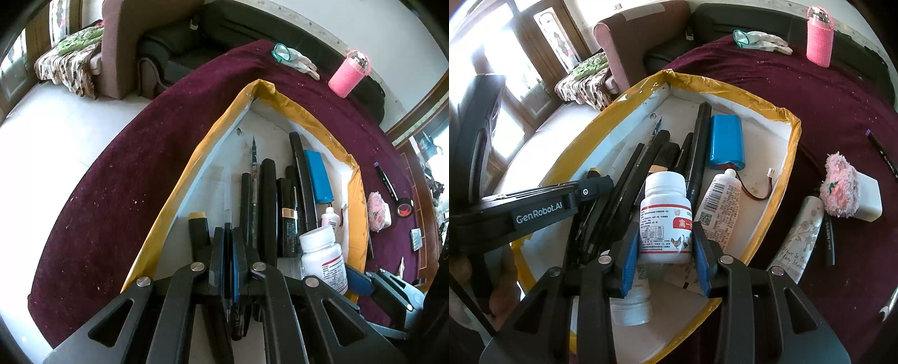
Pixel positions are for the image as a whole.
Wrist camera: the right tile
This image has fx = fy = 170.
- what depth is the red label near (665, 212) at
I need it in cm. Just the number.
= 10.6
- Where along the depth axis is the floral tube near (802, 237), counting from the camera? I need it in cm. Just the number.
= 10.0
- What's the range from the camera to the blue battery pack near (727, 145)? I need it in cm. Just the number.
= 15.3
